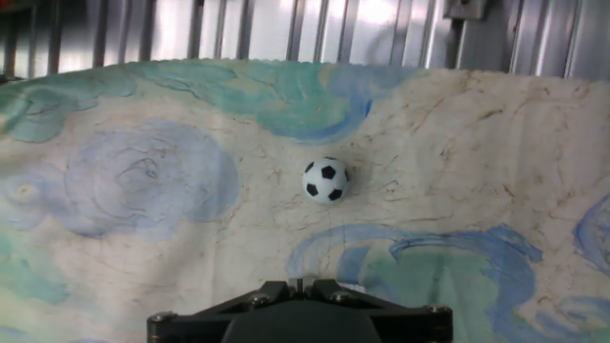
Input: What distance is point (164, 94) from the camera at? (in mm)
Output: 342 millimetres.
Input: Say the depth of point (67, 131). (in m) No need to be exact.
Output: 0.35 metres.
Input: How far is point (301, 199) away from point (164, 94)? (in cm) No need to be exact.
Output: 14 centimetres.
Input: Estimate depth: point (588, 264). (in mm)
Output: 320 millimetres.
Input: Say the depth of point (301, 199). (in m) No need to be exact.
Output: 0.34 metres.
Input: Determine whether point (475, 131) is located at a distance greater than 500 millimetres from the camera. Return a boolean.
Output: False
